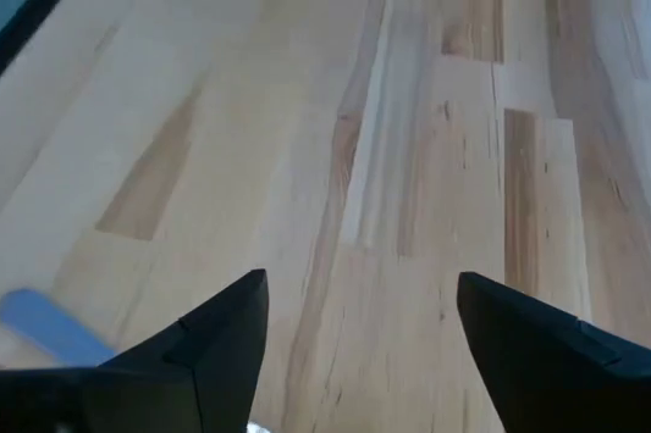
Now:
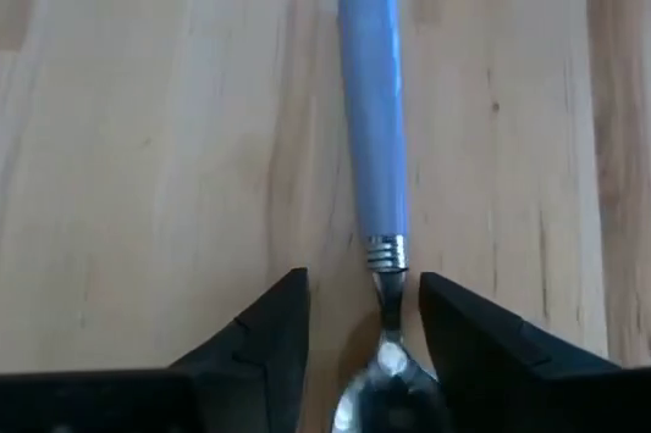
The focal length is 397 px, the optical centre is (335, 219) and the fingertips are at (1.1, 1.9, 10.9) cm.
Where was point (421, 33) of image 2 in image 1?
[402, 262]
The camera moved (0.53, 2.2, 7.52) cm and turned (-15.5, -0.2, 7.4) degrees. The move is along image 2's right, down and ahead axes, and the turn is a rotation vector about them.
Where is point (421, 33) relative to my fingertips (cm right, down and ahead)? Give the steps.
Match in image 1: (402, 262)
Lens distortion: small
Without the rotation = (402, 262) rotated by (15.5, 0.2, -7.4) degrees = (402, 145)
Shift in y = 145 - 33 = 112 px
Pixels from centre = 145 - 219 = -74 px
Depth = (focal length · move down - pixels from centre · move ahead) / shift = (397 · 2.2 - (-74) · 7.52) / 112 = (873.4 - (-556.48)) / 112 = 1429.88 / 112 = 12.8 cm
Right of the camera = (x - centre x) · depth / focal length = (421 - 335) · 12.8 / 397 = 2.8 cm
Down from the camera = (y - centre y) · depth / focal length = (33 - 219) · 12.8 / 397 = -6.0 cm
Offset = (right, down, depth) - fingertips = (2.8, -6.0, 12.8) - (1.1, 1.9, 10.9) = (1.7, -7.9, 1.9) cm
Between the fingers? no
